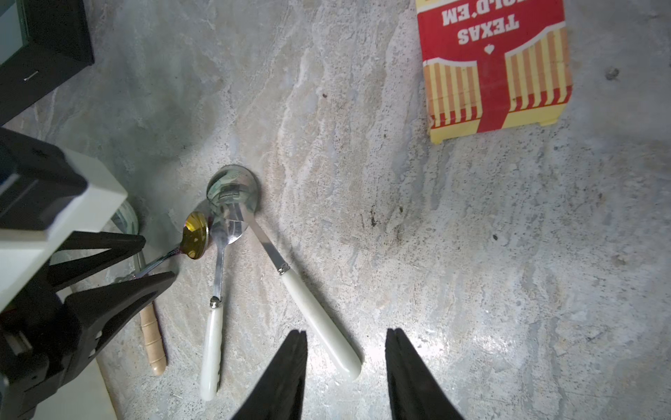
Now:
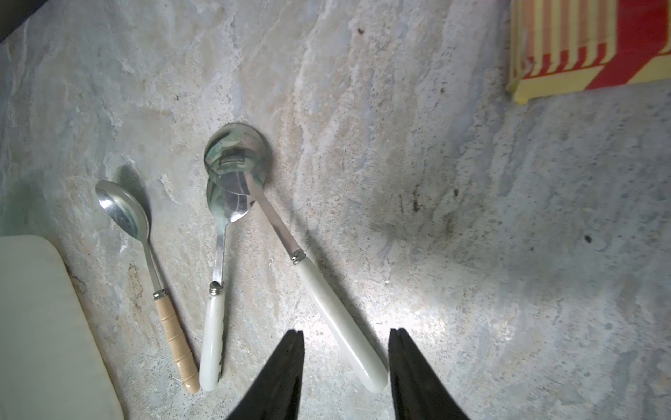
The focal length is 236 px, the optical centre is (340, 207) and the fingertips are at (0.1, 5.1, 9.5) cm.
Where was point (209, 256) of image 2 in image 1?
[209, 277]
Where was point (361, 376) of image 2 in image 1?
[340, 369]
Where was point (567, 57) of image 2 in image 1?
[454, 115]
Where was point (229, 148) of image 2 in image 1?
[226, 184]
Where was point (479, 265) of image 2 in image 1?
[423, 264]
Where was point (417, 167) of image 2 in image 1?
[371, 192]
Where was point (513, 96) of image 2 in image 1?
[430, 139]
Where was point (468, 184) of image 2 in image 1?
[409, 203]
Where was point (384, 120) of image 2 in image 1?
[346, 158]
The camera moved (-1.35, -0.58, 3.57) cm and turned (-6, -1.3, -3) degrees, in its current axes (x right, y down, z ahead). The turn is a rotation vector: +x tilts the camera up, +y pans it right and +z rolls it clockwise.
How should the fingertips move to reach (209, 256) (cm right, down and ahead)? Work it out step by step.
In image 1: (209, 277)
Lens distortion: small, but non-square pixels can throw off triangulation
Depth: about 17.2 cm
Right of the camera: about -9.6 cm
Down from the camera: about 3.4 cm
Offset = (right, down, depth) - fingertips = (-9.6, 3.4, 17.2) - (0.1, 5.1, 9.5) = (-9.7, -1.7, 7.7) cm
Would the fingertips close on that exact spot? no
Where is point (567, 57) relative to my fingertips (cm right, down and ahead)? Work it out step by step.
In image 1: (454, 115)
Lens distortion: small
With the camera's turn undone = (454, 115) rotated by (6, 1.3, 3) degrees = (472, 91)
Shift in x = 472 - 567 = -95 px
Pixels from centre = 472 - 340 = 132 px
Depth = (focal length * move right - pixels from centre * move ahead) / shift = (236 * (-1.35) - 132 * 3.57) / (-95) = (-318.6 - 471.24) / (-95) = -789.84 / (-95) = 8.3 cm
Right of the camera: about 8.0 cm
Down from the camera: about -5.0 cm
Offset = (right, down, depth) - fingertips = (8.0, -5.0, 8.3) - (0.1, 5.1, 9.5) = (7.9, -10.1, -1.2) cm
Would the fingertips close on that exact spot? no
